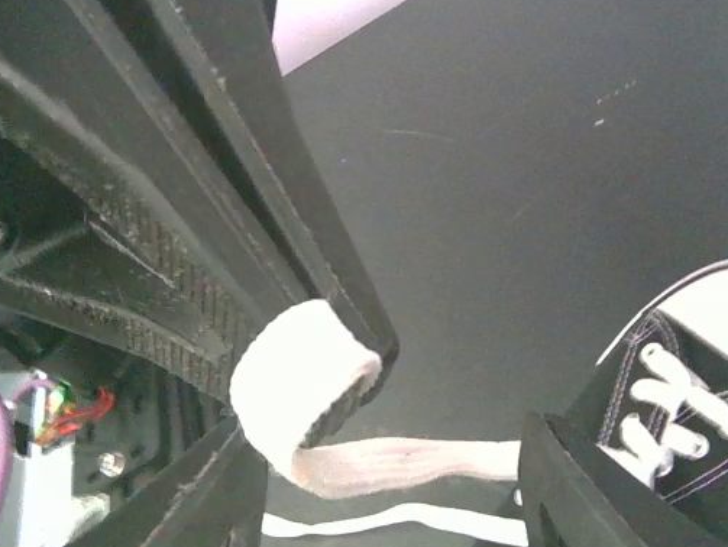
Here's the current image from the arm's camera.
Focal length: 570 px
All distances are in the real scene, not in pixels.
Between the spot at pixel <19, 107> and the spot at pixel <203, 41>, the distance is 0.022 meters.
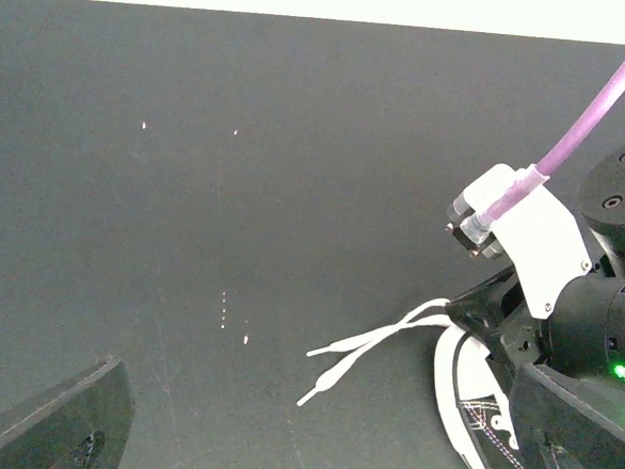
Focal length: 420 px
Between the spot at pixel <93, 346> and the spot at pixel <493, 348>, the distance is 0.270 meters.
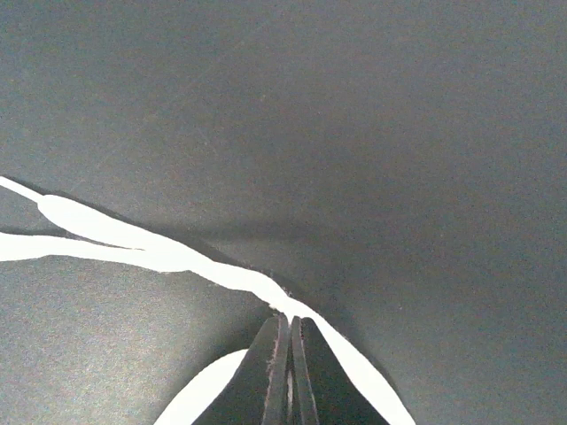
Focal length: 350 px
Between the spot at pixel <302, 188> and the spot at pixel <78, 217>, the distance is 0.082 meters.
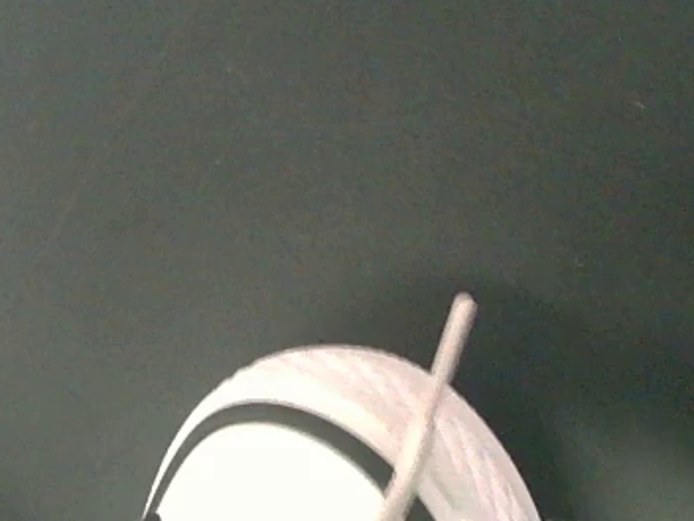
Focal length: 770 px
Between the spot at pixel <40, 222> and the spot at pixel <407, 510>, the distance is 0.137 meters.
